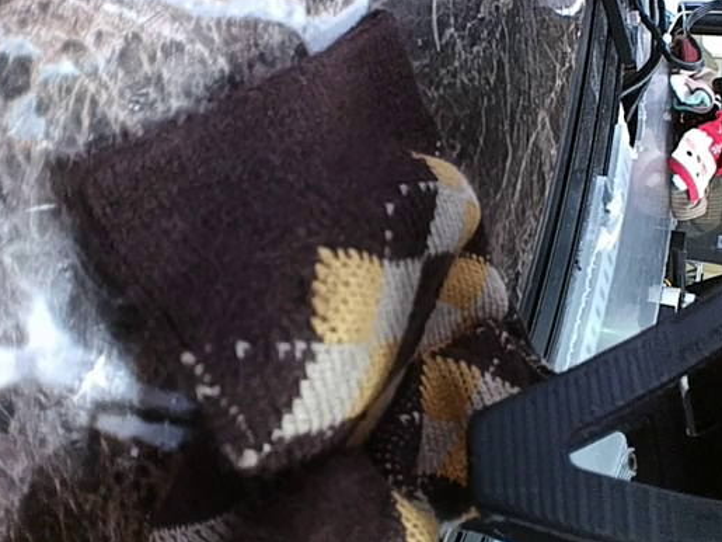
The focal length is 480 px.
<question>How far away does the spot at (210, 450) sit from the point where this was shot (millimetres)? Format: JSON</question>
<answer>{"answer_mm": 66}</answer>
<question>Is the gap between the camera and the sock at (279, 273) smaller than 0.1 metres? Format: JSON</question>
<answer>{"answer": true}</answer>
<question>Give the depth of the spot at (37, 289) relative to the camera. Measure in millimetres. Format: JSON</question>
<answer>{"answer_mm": 49}</answer>
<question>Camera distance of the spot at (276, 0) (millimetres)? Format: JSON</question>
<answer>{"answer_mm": 69}</answer>
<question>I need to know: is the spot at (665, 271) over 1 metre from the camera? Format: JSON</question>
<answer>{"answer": false}</answer>
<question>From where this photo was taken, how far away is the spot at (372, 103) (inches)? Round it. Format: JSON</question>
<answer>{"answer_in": 3}</answer>
